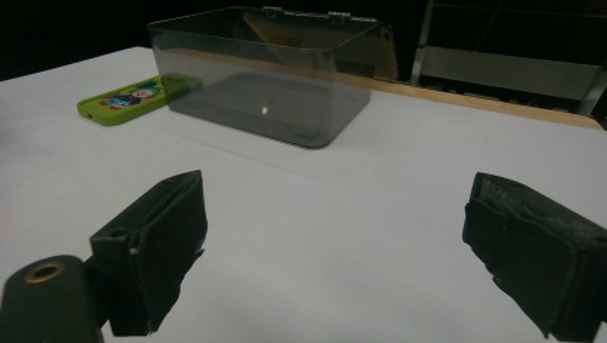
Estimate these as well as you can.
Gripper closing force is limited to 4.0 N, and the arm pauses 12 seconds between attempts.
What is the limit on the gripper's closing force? The closing force is limited to 4.0 N.
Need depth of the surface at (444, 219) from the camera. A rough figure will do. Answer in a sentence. Along the camera's viewing axis, the surface at (444, 219) is 23 centimetres out.
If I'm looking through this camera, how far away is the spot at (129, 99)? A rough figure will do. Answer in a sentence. From where the picture was taken, the spot at (129, 99) is about 39 centimetres away.
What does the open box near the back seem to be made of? It seems to be made of see-through, smoky grey plastic.
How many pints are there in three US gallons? There are 24 US pints in three US gallons.
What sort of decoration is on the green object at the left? It has a colorful cartoon-like figure printed on it.
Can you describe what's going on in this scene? Two dark gripper fingers reach in from the left and right over a white tabletop. Farther back sit a translucent box with its lid open and a flat green item, with a dark background behind the table.
